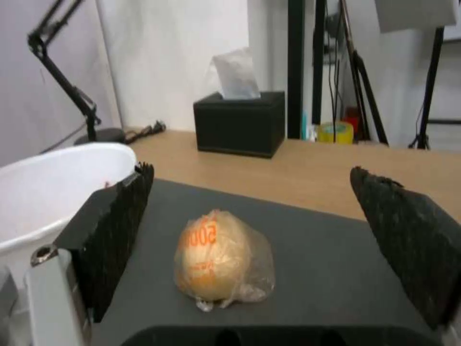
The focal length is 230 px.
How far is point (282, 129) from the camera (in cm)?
59.3
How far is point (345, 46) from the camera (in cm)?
226.4
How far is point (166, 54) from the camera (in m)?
0.728
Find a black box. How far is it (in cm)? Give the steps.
Position in the image: (231, 126)
Edges: (195, 126), (284, 124)
Span in the image = sqrt((284 - 195)**2 + (126 - 124)**2) = 89 px
True span ~ 22.4 cm
Distance = focal length * true span / span in the image = 230 * 22.4 / 89 = 57.9 cm
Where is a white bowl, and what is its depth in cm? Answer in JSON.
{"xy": [45, 188], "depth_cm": 37.3}
